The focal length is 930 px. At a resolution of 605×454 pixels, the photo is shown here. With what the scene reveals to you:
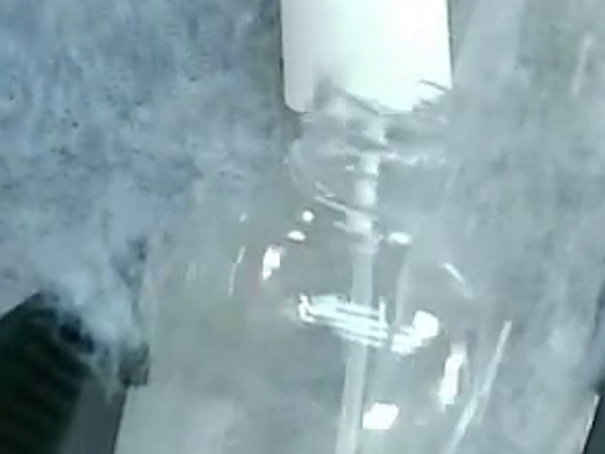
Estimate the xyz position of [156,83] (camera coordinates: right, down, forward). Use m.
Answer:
(-0.020, -0.019, 0.124)

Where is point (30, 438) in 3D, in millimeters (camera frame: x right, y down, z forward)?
(-28, 22, 98)

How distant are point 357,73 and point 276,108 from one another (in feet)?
0.043

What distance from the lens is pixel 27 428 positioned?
0.099 m

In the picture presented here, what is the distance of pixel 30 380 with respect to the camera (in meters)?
0.105

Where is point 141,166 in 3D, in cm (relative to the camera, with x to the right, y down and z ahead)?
(-2.2, -0.8, 12.7)

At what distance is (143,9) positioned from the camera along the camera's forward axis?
4.70 inches

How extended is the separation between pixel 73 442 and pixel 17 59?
1.94 inches

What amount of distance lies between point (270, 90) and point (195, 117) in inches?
0.43

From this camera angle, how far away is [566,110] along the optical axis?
13.7 centimetres

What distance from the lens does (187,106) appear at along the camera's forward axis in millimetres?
126

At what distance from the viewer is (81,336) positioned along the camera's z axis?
11.4 cm

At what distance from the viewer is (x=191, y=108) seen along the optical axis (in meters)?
0.126

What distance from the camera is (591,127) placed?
138 millimetres

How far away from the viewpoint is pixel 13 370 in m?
0.105
